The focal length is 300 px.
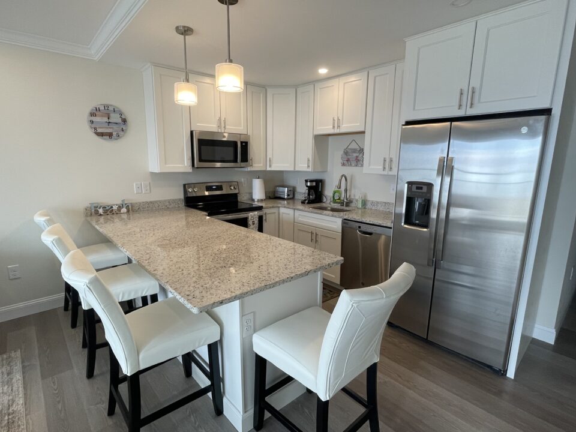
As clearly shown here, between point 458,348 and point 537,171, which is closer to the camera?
point 537,171

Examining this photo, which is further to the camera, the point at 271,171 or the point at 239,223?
the point at 271,171

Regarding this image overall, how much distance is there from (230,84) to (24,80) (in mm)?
2206

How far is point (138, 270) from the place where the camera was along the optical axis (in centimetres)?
211

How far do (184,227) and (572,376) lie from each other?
311 cm

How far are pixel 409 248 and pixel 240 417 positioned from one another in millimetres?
1720

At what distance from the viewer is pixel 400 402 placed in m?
1.87

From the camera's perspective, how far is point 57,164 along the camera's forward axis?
280 cm

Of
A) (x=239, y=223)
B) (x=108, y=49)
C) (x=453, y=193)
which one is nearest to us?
(x=453, y=193)

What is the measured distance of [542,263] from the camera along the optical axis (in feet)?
7.64

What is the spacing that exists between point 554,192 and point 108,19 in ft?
11.7

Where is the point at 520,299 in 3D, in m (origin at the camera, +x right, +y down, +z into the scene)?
(1.56, 0.56, 2.02)

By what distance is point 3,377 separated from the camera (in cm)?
202

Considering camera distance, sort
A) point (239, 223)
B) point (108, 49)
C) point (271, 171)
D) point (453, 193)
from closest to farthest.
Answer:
point (453, 193) < point (108, 49) < point (239, 223) < point (271, 171)

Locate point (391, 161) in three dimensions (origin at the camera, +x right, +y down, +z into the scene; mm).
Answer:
(1032, -548, 2988)

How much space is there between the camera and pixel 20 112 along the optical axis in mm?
2577

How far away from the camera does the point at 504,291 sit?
79.7 inches

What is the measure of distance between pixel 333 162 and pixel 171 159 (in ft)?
6.70

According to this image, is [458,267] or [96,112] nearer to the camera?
[458,267]

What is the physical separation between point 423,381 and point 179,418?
5.23ft

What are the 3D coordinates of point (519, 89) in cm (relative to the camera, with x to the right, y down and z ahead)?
(147, -81, 190)

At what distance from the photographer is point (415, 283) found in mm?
2443

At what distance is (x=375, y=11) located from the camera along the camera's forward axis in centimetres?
195
